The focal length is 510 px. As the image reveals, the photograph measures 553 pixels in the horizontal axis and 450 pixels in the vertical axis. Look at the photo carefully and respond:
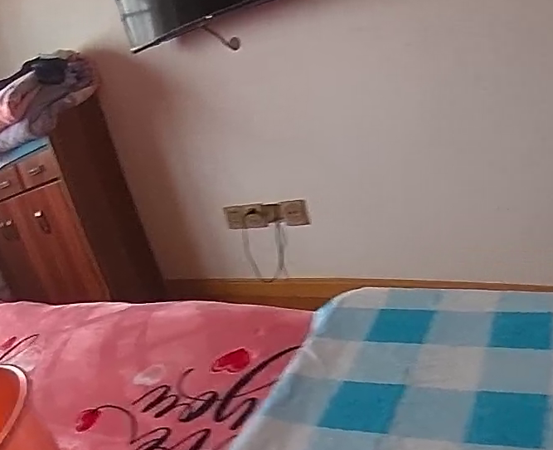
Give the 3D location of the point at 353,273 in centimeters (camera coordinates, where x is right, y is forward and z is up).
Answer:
(26.5, 174.4, -16.5)

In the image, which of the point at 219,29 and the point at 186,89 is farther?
the point at 186,89

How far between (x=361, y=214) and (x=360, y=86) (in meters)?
0.42

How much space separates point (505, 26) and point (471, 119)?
0.29 m

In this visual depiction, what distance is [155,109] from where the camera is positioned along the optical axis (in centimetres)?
188.2

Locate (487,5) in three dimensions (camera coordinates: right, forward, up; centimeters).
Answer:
(52.2, 118.0, 60.7)

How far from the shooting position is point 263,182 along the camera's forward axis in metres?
1.78

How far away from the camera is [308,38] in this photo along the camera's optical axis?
1.48 meters

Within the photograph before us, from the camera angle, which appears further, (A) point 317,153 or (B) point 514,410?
(A) point 317,153

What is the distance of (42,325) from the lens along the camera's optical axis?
1002 mm

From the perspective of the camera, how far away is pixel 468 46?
49.31 inches

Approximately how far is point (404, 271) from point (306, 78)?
69.4 centimetres

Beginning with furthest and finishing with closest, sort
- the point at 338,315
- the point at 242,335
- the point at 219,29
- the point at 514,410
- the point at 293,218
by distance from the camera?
1. the point at 293,218
2. the point at 219,29
3. the point at 242,335
4. the point at 338,315
5. the point at 514,410

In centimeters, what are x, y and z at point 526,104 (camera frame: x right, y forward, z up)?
(64.5, 123.0, 35.4)

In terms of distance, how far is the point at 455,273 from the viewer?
1.54 metres

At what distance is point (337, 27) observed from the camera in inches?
55.78

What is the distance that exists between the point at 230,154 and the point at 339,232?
1.549ft

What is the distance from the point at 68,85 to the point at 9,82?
270mm

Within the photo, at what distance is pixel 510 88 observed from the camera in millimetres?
1236

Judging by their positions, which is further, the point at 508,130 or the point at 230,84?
the point at 230,84

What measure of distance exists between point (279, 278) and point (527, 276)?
901 millimetres

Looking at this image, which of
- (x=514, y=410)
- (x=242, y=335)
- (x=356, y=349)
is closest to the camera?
(x=514, y=410)

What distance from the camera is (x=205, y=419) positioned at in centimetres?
57.2
